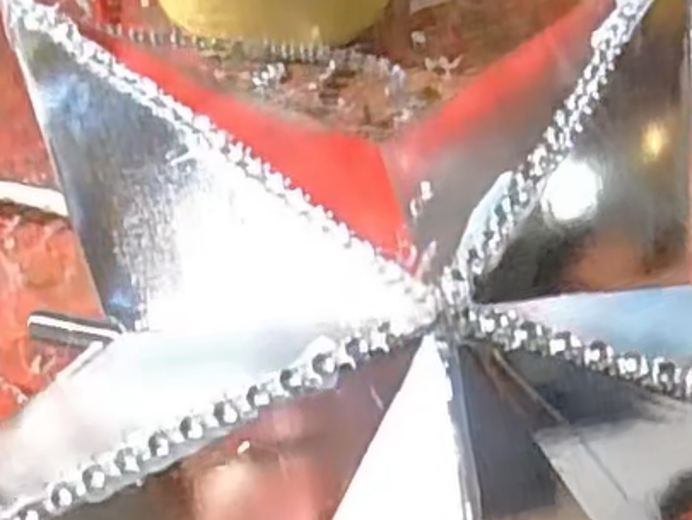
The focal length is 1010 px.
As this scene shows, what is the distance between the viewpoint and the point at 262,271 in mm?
175

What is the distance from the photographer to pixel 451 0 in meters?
0.34

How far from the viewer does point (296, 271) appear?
17.2 centimetres

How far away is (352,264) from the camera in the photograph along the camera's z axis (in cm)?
16.7

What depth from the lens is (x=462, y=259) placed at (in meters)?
0.17

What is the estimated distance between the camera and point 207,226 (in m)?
0.18

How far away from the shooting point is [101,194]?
202mm

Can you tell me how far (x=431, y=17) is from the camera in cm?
33.5
